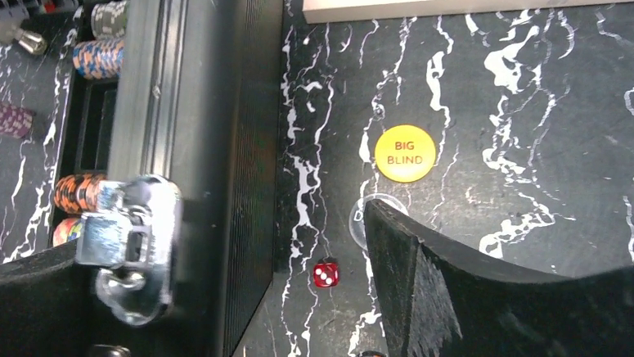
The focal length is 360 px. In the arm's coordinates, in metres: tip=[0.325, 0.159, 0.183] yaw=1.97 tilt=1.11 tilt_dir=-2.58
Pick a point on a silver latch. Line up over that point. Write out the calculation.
Silver latch: pixel (127, 241)
Spot straight below the gripper: (269, 206)
Offset right in the picture ≈ -0.004 m
Offset up in the picture ≈ -0.015 m
Picture right, in the arm's axes = (cos(yaw), sin(yaw)) = (cos(1.97), sin(1.97)) = (-0.389, 0.921)
Picture up, in the arm's axes = (-sin(yaw), cos(yaw)) = (-0.921, -0.389)
Move = offset right × picture right + offset up × picture up = -0.004 × (-0.389, 0.921) + (-0.015) × (-0.921, -0.389) = (0.015, 0.002) m
Goal = tip + move = (0.325, 0.159) + (0.015, 0.002) = (0.340, 0.161) m
Length of the move = √(0.015² + 0.002²) = 0.015 m
Lined up already (within 0.02 m)? 0.015 < 0.02, so yes
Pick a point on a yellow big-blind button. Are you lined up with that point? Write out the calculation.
Yellow big-blind button: pixel (406, 147)
Spot straight below the gripper: (269, 206)
Offset right in the picture ≈ 0.060 m
Offset up in the picture ≈ 0.060 m
Picture right, in the arm's axes = (cos(yaw), sin(yaw)) = (cos(1.97), sin(1.97)) = (-0.389, 0.921)
Picture up, in the arm's axes = (-sin(yaw), cos(yaw)) = (-0.921, -0.389)
Move = offset right × picture right + offset up × picture up = 0.060 × (-0.389, 0.921) + 0.060 × (-0.921, -0.389) = (-0.079, 0.032) m
Goal = tip + move = (0.325, 0.159) + (-0.079, 0.032) = (0.246, 0.191) m
Length of the move = √((-0.079)² + 0.032²) = 0.085 m
Lined up (within 0.02 m)? 0.085 ≥ 0.02, so no
